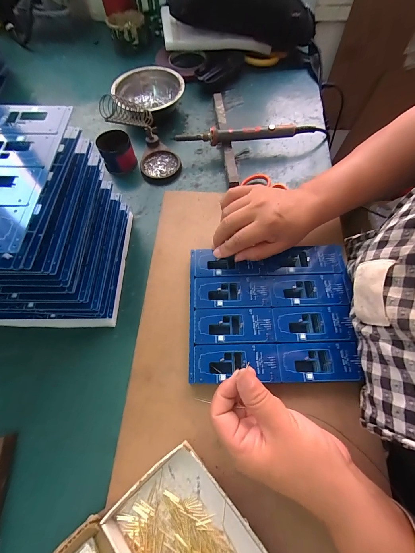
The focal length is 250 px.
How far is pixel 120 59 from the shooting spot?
0.555m

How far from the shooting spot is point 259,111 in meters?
0.464

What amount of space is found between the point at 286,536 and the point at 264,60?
69.7 centimetres

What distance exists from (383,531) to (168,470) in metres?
0.173

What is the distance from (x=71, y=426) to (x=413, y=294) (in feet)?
1.143

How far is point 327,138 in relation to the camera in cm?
43.2

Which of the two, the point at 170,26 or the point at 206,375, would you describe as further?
the point at 170,26

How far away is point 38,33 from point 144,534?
2.929ft

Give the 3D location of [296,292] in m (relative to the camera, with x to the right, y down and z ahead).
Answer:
(0.108, 0.019, 0.307)

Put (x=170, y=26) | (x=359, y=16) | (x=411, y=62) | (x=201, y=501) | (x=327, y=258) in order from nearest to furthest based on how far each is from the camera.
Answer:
(x=201, y=501), (x=327, y=258), (x=170, y=26), (x=359, y=16), (x=411, y=62)

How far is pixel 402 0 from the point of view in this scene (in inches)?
20.65

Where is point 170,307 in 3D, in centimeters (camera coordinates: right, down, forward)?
(-4.6, 3.9, 31.8)

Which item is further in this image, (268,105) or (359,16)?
(359,16)

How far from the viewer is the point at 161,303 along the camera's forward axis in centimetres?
31.9

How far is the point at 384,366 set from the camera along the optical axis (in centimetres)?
20.4

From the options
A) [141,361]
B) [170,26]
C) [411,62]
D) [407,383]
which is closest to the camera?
[407,383]

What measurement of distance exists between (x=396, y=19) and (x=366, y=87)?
0.442ft

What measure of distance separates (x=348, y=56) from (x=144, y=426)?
840 millimetres

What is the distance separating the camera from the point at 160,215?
1.240ft

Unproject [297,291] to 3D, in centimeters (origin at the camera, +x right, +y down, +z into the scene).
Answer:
(10.9, 1.8, 30.7)

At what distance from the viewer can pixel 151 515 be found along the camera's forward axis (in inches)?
9.11

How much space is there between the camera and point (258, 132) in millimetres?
399

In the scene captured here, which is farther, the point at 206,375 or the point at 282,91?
the point at 282,91
